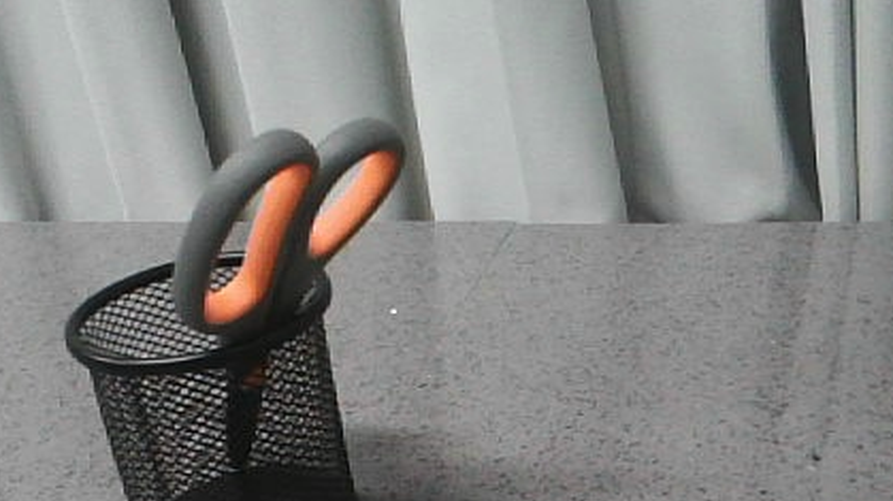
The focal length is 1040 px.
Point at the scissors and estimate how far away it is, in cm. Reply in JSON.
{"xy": [293, 239], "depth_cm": 29.4}
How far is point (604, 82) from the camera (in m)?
0.652
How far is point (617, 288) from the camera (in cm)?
56.4
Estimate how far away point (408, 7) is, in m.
0.646
